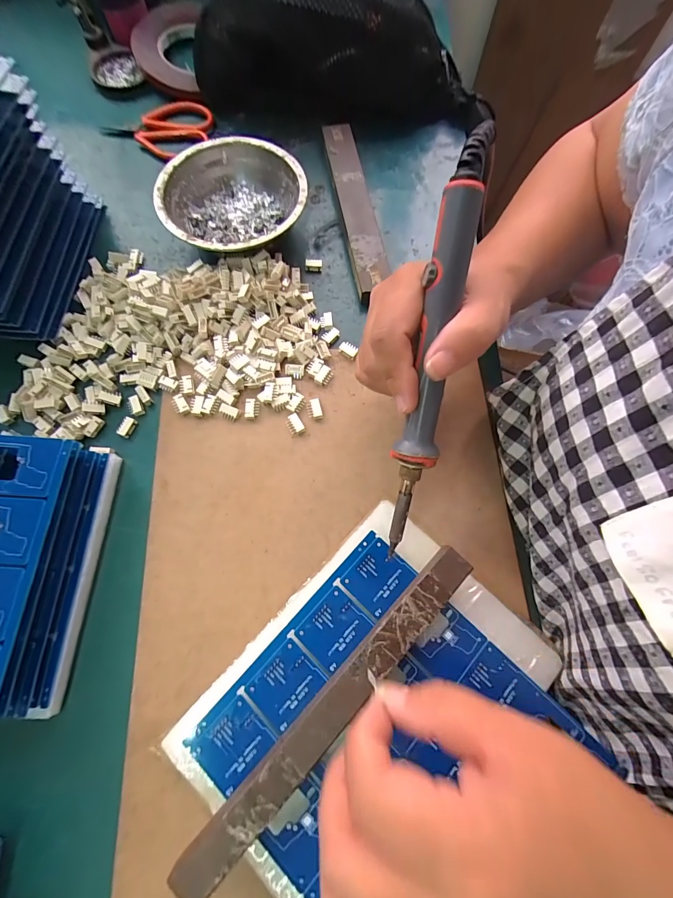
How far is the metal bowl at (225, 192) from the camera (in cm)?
32.8
